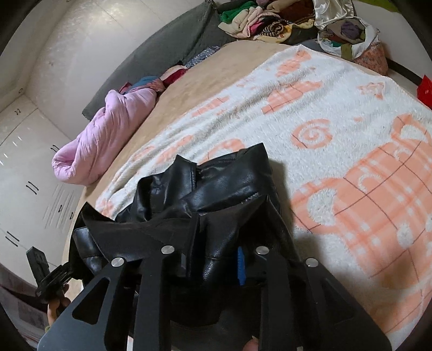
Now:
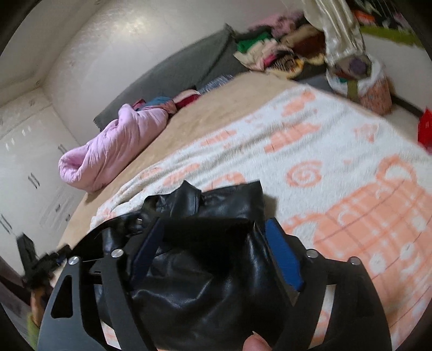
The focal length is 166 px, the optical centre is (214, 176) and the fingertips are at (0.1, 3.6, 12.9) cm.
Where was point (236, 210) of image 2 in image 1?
[239, 180]
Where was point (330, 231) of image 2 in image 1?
[351, 199]
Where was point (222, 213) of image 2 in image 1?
[222, 186]
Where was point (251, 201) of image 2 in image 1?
[255, 169]
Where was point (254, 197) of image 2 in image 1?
[258, 164]
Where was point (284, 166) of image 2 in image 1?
[287, 127]
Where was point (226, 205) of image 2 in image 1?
[226, 176]
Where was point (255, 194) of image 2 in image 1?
[258, 160]
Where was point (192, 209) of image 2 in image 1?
[188, 185]
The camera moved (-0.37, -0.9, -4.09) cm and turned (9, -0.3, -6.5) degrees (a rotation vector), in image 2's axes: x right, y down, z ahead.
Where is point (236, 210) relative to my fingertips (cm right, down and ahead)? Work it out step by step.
In image 1: (239, 180)
Lens distortion: small
Without the rotation = (239, 180) rotated by (-9, 0.3, 6.5) degrees = (238, 209)
Parallax in x = 238 - 236 = 2 px, too small to triangulate
Estimated depth ≈ 23.5 cm
Right of the camera = (x - centre x) * depth / focal length = (236 - 214) * 23.5 / 166 = 3.1 cm
Down from the camera = (y - centre y) * depth / focal length = (210 - 176) * 23.5 / 166 = 4.8 cm
Offset = (right, down, depth) - fingertips = (3.1, 4.8, 23.5) - (0.1, 3.6, 12.9) = (3.0, 1.2, 10.6) cm
Would the fingertips close on that exact spot? no
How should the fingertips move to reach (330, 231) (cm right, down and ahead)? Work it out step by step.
In image 1: (351, 199)
Lens distortion: too large to triangulate
Estimated depth ≈ 16.9 cm
Right of the camera ≈ 15.1 cm
Down from the camera ≈ 7.2 cm
Offset = (right, down, depth) - fingertips = (15.1, 7.2, 16.9) - (0.1, 3.6, 12.9) = (15.0, 3.6, 4.0) cm
Would the fingertips close on that exact spot? no
